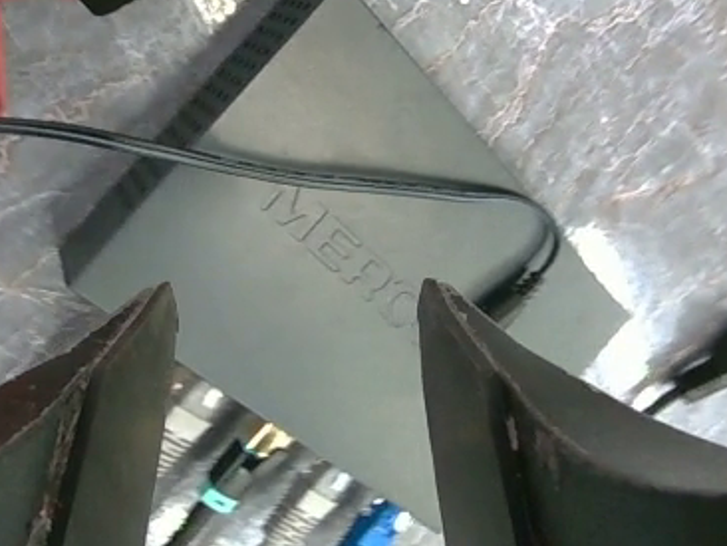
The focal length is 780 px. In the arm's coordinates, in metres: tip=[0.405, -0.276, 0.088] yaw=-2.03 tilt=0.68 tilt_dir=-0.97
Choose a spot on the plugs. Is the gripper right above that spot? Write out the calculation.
Plugs: at (235, 469)
Going straight down, the gripper lands at: (221, 222)
Offset right in the picture ≈ 0.005 m
Offset up in the picture ≈ -0.085 m
Picture right, in the arm's axes = (cos(yaw), sin(yaw)) = (cos(-2.03), sin(-2.03)) = (-0.443, -0.896)
Picture up, in the arm's axes = (-sin(yaw), cos(yaw)) = (0.896, -0.443)
Move = offset right · picture right + offset up · picture up = 0.005 · (-0.443, -0.896) + (-0.085) · (0.896, -0.443) = (-0.078, 0.033) m
New position = tip + move = (0.405, -0.276) + (-0.078, 0.033) = (0.327, -0.243) m
Distance to move = √((-0.078)² + 0.033²) = 0.085 m
Lined up (within 0.02 m)? 0.085 ≥ 0.02, so no
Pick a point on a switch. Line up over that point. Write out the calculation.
Switch: at (312, 201)
Going straight down, the gripper lands at: (221, 222)
Offset right in the picture ≈ 0.024 m
Offset up in the picture ≈ 0.003 m
Picture right, in the arm's axes = (cos(yaw), sin(yaw)) = (cos(-2.03), sin(-2.03)) = (-0.443, -0.896)
Picture up, in the arm's axes = (-sin(yaw), cos(yaw)) = (0.896, -0.443)
Move = offset right · picture right + offset up · picture up = 0.024 · (-0.443, -0.896) + 0.003 · (0.896, -0.443) = (-0.008, -0.023) m
New position = tip + move = (0.405, -0.276) + (-0.008, -0.023) = (0.397, -0.299) m
Distance to move = √((-0.008)² + (-0.023)²) = 0.024 m
Already lined up (within 0.02 m)? 0.024 ≥ 0.02, so no
